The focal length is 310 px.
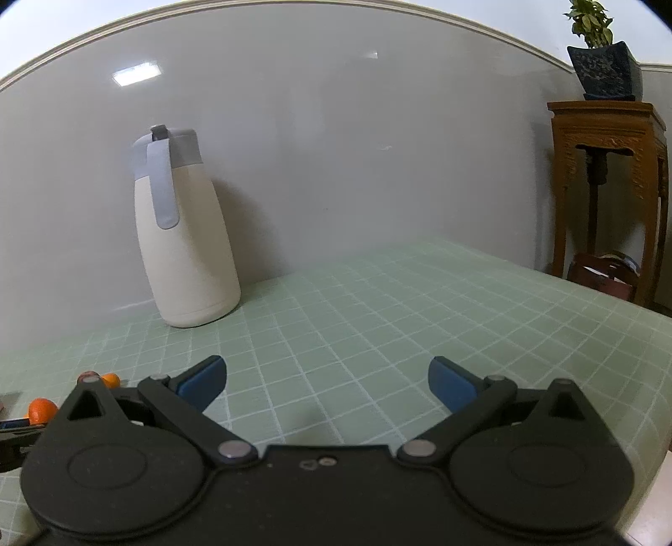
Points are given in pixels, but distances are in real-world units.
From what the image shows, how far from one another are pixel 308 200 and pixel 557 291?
0.42 meters

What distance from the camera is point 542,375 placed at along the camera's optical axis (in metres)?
0.21

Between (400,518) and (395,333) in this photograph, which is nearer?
(400,518)

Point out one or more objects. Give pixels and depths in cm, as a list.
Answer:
- white jug [185,235]: 35.5 cm

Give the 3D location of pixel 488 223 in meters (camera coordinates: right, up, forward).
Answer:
(0.395, 0.150, 0.683)

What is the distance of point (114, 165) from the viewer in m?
0.40

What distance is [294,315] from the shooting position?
392mm

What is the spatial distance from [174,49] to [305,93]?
0.831 feet

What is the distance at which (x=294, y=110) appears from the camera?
0.48m

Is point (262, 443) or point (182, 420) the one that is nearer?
point (182, 420)

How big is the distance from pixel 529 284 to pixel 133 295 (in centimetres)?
62.5

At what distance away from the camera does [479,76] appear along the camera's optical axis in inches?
22.19

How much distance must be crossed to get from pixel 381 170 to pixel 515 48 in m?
0.63

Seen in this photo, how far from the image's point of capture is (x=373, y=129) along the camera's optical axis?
529 millimetres

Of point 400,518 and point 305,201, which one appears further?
point 305,201

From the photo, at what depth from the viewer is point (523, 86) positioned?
61.2 cm

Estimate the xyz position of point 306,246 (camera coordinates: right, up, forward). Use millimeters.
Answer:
(-38, 68, 552)

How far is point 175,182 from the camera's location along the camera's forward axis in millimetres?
336
